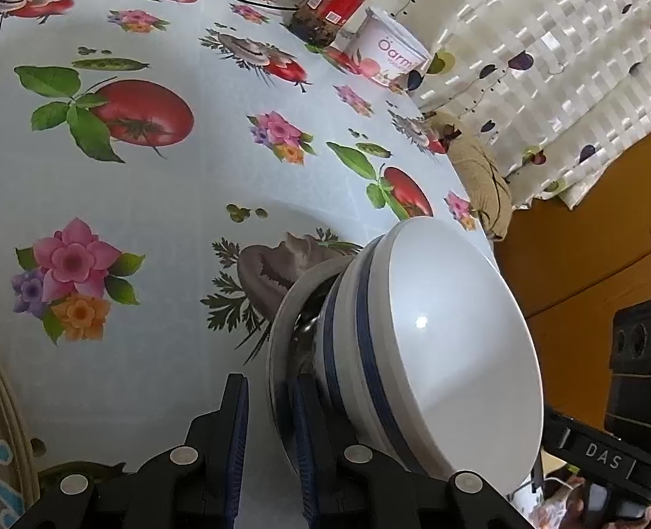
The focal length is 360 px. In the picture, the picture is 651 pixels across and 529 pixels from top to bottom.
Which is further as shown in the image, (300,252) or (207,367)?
(300,252)

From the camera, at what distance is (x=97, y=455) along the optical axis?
0.324 feet

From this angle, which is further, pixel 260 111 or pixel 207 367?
pixel 260 111

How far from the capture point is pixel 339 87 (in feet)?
1.24

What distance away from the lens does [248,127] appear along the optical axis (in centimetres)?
23.9

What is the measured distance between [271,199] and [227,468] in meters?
0.17

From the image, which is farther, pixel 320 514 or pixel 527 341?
pixel 527 341

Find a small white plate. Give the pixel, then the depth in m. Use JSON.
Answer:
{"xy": [278, 363], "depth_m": 0.125}

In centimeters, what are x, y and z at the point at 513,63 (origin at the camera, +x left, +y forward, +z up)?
(-44.0, 64.0, 45.3)

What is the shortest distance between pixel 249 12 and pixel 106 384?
0.45m

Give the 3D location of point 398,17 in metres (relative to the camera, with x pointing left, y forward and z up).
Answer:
(-0.147, 0.523, 0.437)

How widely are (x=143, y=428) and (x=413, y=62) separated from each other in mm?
519

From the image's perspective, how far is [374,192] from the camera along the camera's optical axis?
0.30 m

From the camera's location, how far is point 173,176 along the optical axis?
17.9 centimetres

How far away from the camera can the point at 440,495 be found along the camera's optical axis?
67 millimetres

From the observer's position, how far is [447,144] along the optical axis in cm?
66.5

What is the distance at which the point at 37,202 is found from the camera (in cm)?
12.4

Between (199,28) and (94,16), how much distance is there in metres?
0.10
